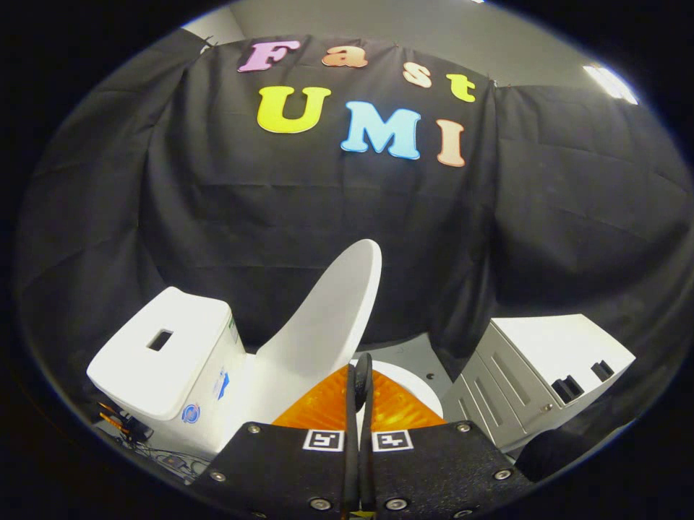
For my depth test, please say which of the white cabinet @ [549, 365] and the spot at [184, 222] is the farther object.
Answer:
I'd go with the spot at [184, 222].
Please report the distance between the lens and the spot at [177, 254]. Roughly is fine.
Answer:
89 cm from the camera.
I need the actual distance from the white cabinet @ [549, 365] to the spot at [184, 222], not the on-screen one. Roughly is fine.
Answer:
It's about 136 cm.
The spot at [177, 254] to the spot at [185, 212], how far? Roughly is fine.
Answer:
About 22 cm, straight-line.
